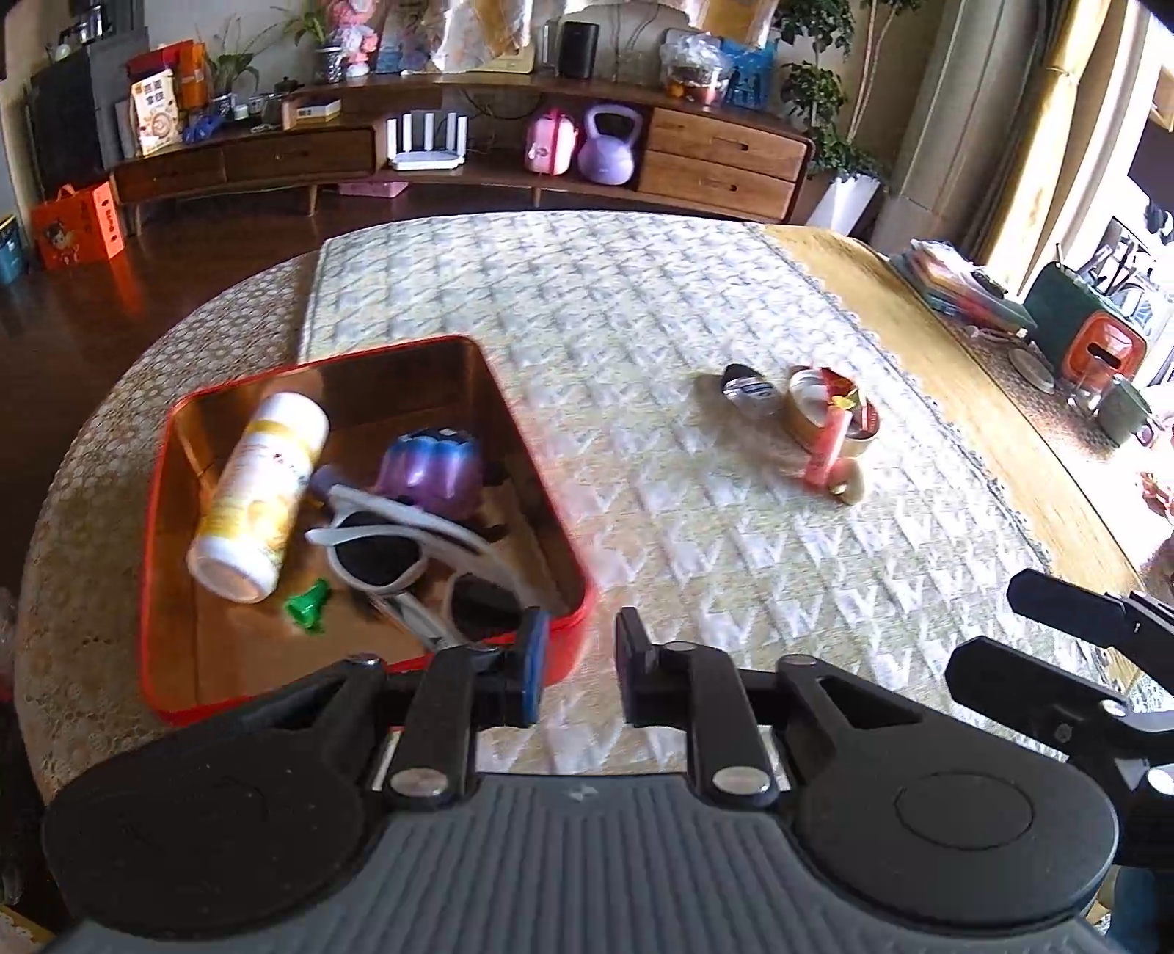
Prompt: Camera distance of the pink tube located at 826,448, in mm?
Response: ~322 mm

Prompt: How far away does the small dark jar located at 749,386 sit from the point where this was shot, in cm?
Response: ~37 cm

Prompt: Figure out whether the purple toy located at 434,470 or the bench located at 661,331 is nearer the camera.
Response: the purple toy

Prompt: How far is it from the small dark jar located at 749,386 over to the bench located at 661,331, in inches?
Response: ~4 in

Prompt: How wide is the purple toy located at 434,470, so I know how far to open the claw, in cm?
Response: ~5 cm

